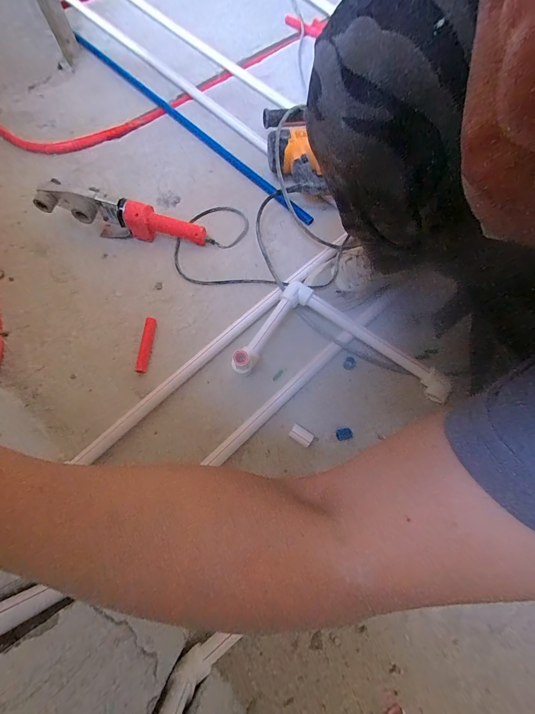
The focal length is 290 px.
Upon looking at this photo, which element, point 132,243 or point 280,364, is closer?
point 280,364

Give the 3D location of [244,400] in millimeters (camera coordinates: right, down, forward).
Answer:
(-43, 84, 556)

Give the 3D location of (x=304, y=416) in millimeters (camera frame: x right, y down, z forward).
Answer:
(68, 111, 538)

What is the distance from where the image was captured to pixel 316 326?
58.6cm

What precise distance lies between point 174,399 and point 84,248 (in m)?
0.424

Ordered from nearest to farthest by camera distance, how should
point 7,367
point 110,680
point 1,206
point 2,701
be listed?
1. point 2,701
2. point 110,680
3. point 7,367
4. point 1,206

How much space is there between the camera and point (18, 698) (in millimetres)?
215

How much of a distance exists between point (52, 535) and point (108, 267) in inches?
24.34

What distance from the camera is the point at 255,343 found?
1.776ft

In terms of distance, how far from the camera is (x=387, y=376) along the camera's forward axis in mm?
564

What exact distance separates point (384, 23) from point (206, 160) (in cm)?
75.1

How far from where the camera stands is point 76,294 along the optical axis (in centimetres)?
62.8

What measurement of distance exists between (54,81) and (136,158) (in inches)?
17.25

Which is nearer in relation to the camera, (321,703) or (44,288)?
(321,703)

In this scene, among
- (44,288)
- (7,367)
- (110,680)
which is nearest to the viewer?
(110,680)

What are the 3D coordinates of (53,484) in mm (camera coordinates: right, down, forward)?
(-137, 82, 187)

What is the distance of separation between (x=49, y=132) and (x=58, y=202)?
0.356 m

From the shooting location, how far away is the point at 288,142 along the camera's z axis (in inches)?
26.27

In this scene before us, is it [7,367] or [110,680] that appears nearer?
[110,680]

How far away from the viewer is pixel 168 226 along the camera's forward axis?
64.0cm

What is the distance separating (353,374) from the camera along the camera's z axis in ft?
1.868

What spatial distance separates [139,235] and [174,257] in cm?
9.4

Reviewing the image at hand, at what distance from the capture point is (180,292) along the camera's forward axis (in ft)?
2.084
